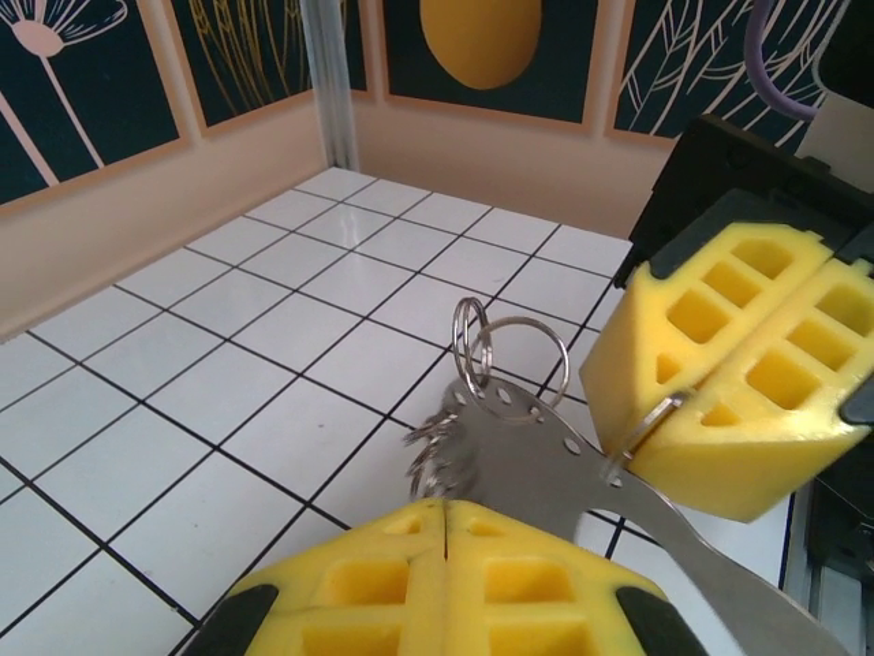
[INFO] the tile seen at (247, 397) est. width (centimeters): 9.0
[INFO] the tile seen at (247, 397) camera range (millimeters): 481
